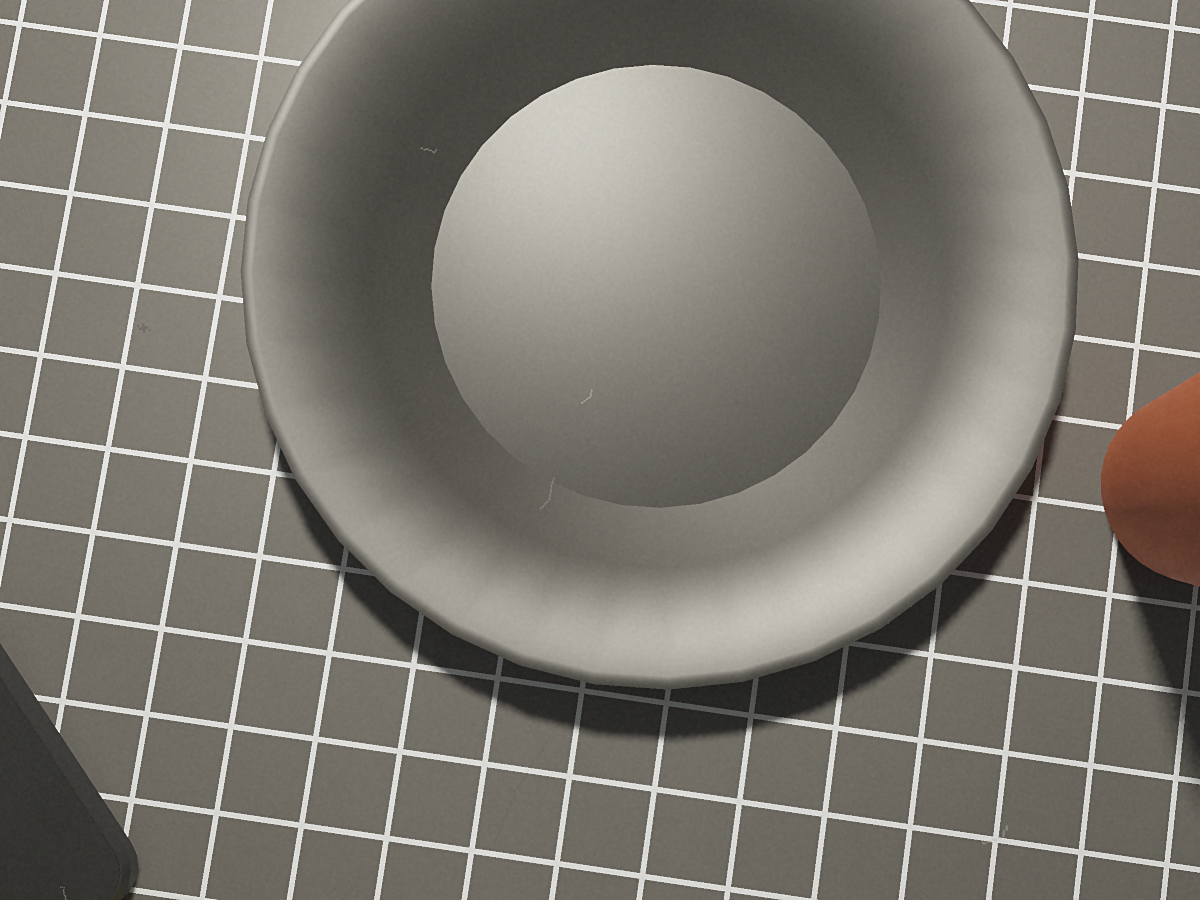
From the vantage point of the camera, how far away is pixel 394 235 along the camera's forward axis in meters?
0.328

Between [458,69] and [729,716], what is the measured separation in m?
0.177

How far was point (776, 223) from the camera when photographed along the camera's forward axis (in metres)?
0.332

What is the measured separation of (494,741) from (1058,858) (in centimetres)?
14.4

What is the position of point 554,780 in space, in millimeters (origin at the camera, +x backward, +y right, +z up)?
(-324, -11, -83)

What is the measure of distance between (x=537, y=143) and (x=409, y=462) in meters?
0.089

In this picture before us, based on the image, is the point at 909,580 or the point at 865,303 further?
the point at 865,303

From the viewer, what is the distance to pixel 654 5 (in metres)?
0.332

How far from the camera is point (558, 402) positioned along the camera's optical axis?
12.92 inches

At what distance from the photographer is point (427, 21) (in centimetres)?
32.3

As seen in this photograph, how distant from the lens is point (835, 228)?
332mm

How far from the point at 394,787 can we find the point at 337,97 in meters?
0.172

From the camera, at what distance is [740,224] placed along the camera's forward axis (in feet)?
1.090

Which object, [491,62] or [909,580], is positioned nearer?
[909,580]

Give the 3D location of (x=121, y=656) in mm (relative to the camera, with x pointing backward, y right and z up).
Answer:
(-326, -121, -52)

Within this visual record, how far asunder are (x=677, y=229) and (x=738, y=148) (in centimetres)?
2.7

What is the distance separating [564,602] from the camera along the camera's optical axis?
1.022 ft

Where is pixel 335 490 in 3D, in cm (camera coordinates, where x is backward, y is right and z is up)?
(-30.8, -6.3, -1.0)

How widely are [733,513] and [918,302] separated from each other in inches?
2.80

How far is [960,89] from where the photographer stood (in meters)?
0.321
